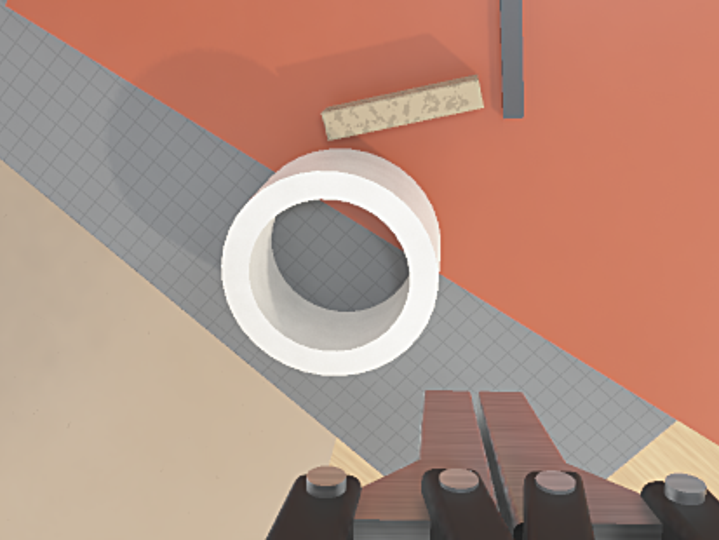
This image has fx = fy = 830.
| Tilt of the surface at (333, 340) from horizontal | 90 deg |
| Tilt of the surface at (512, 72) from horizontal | 1 deg |
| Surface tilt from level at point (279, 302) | 90 deg |
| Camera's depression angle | 68 deg |
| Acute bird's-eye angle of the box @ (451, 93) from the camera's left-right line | 14 deg |
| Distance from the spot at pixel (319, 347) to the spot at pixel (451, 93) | 5.4 in |
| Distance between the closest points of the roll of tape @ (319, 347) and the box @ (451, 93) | 0.3 in |
